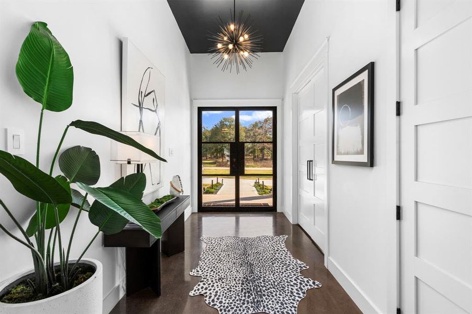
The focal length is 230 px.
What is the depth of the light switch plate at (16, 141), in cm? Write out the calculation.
Edge pixels: (14, 128), (15, 154)
True span: about 12.4 cm
Span in pixels = sqrt((15 - 14)^2 + (154 - 128)^2) = 26 px
Depth = focal length * true span / span in pixels = 230 * 12.4 / 26 = 109.7 cm
